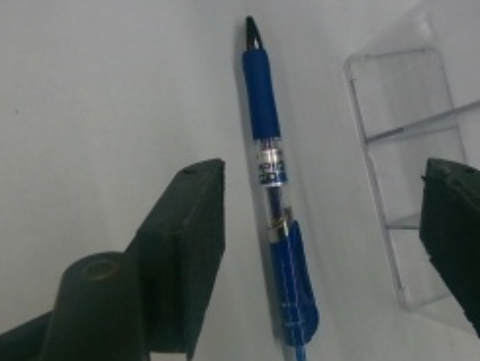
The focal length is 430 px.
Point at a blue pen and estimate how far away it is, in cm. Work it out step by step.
Position in the image: (298, 310)
Endpoints: (253, 20), (305, 355)
Size in pixels = √((305 − 253)² + (355 − 20)²) = 339 px
Physical size ≈ 14.3 cm
Depth = focal length × physical size ÷ size in pixels = 430 × 14.3 ÷ 339 = 18.1 cm
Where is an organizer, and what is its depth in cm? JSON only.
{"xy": [449, 103], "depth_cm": 14.6}
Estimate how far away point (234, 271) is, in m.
0.17
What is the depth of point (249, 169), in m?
0.18
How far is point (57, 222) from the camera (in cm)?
15.6
